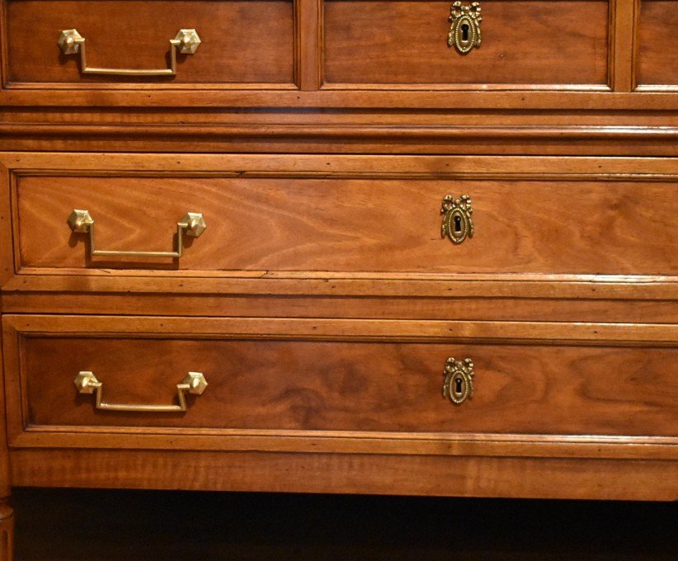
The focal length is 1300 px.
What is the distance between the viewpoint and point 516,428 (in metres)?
1.99

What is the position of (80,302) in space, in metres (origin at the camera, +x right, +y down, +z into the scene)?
(-0.39, 0.03, 1.95)

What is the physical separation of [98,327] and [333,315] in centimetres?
35

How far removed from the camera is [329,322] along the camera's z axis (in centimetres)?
195

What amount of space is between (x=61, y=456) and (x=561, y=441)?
0.77 metres

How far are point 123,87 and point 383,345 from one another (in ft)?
1.77

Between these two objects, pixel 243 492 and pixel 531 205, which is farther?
pixel 243 492

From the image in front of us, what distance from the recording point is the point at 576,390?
6.46 feet

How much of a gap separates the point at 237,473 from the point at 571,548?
739mm

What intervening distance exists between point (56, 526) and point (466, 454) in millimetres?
904

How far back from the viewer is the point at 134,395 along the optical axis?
200 cm

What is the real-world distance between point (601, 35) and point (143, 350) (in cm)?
82

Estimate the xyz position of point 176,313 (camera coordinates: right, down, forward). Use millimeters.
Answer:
(-244, 49, 1955)

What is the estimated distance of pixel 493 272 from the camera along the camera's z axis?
1922 mm

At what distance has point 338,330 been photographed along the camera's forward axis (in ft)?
6.40

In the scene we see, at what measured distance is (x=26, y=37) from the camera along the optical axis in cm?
184

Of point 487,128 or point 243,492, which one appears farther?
point 243,492

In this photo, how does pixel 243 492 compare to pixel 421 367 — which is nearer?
pixel 421 367

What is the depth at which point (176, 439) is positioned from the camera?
201 centimetres

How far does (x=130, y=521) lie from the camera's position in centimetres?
251

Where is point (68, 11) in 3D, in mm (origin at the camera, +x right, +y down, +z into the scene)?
(-381, -377, 1826)
